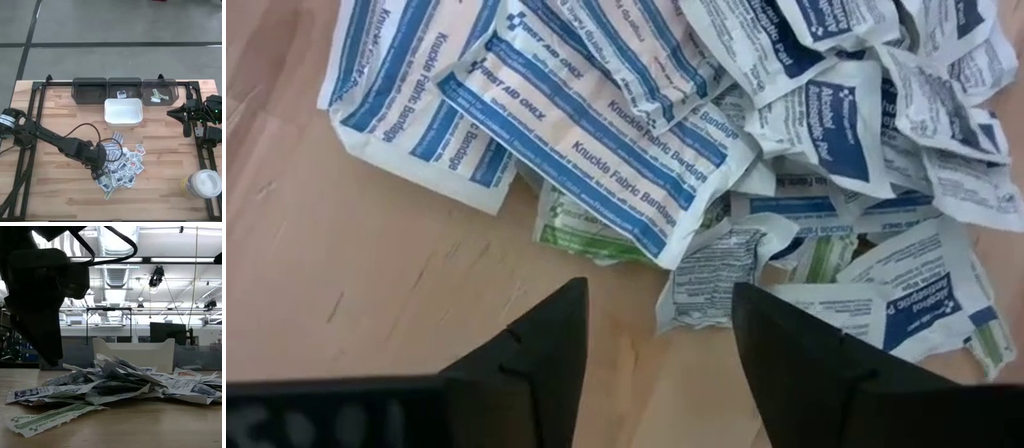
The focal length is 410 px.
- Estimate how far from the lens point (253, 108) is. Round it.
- 0.11 m
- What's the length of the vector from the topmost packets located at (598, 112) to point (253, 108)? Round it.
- 0.10 m
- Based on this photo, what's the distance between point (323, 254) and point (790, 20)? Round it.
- 0.16 m
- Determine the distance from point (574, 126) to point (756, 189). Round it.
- 0.06 m
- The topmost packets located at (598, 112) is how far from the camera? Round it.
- 0.12 m
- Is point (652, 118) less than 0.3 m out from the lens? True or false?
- True
